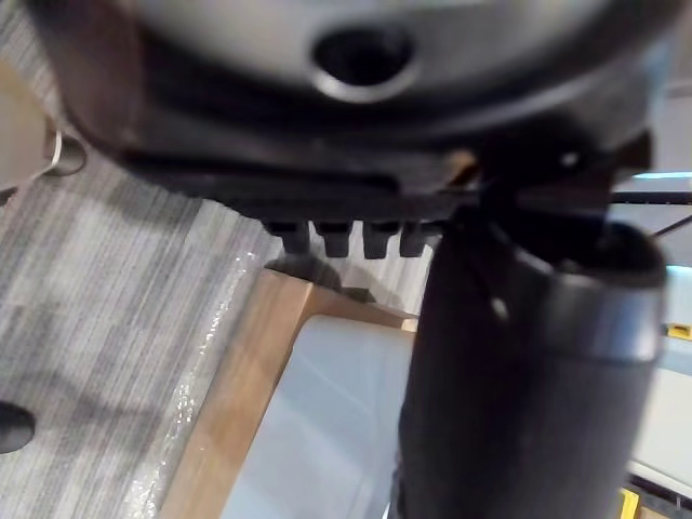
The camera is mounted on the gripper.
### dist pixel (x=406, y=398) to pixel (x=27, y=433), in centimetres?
They're about 71 centimetres apart.

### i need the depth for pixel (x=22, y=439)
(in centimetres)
That's 49 centimetres.

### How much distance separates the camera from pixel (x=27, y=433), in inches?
Looks like 19 inches.

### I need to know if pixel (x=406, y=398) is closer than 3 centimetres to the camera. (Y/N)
N.

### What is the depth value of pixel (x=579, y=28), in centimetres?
I'd say 4 centimetres.

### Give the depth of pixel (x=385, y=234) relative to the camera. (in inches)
Looks like 5 inches.

